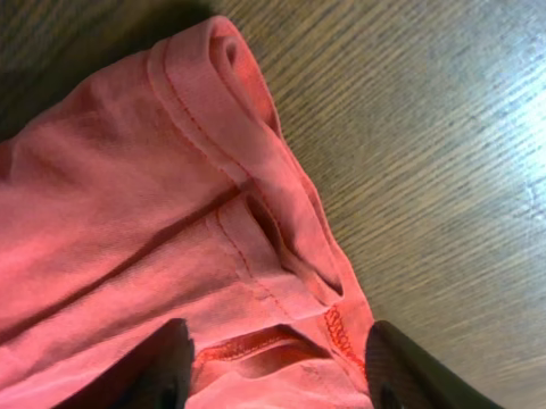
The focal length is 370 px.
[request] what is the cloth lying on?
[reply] it's lying on a brownish surface with a wood-grain look.
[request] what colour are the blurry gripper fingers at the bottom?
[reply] black or very dark
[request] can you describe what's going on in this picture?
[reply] a rumpled, reddish-pink piece of clothing with stitched hems is spread over a wood-grain surface. two dark, blurry gripper fingers poke in from the bottom edge, and light is shining off the surface on the right.
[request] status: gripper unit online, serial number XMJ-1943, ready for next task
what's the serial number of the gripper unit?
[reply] XMJ-1943
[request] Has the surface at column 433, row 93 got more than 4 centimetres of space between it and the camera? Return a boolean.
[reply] true
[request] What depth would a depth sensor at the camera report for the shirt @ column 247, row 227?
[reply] Judging by eye, the shirt @ column 247, row 227 is 11.9 centimetres from the camera.
